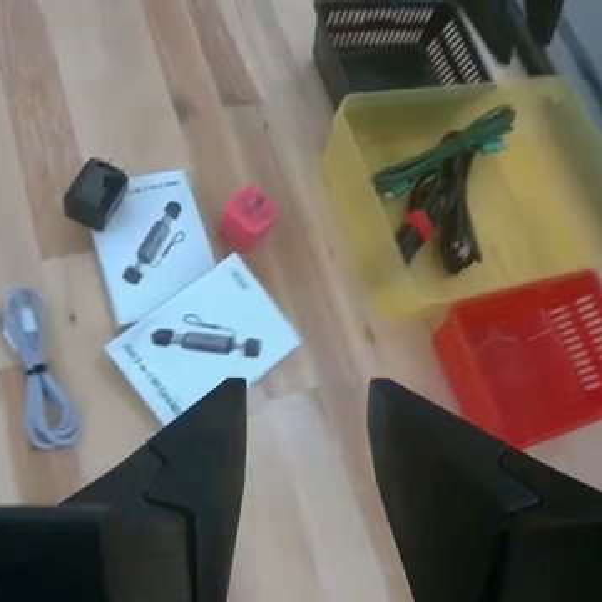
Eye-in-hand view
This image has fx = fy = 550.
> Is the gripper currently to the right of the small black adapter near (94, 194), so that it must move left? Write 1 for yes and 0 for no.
1
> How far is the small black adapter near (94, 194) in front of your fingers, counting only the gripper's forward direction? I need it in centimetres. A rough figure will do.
about 28 centimetres
